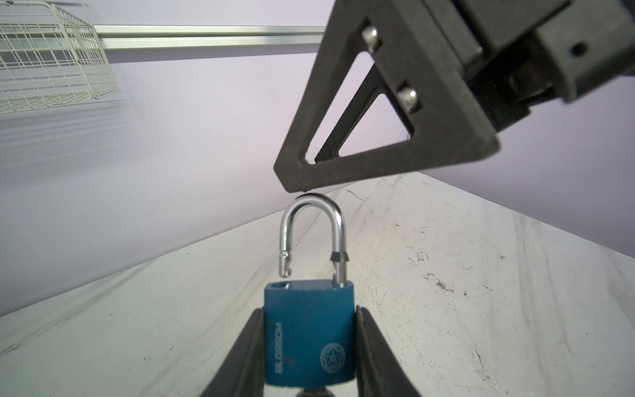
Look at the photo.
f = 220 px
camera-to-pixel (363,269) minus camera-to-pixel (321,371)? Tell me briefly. Around 35.3 cm deeper.
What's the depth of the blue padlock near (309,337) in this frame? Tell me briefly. Somewhere near 8.5 cm.
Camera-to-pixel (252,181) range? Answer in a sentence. It's roughly 57.2 cm from the lens.
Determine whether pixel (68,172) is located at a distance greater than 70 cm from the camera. no
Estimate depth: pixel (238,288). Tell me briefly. Depth: 41.5 cm.
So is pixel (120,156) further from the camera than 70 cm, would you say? no
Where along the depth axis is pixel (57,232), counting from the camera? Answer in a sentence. The depth is 42.0 cm.
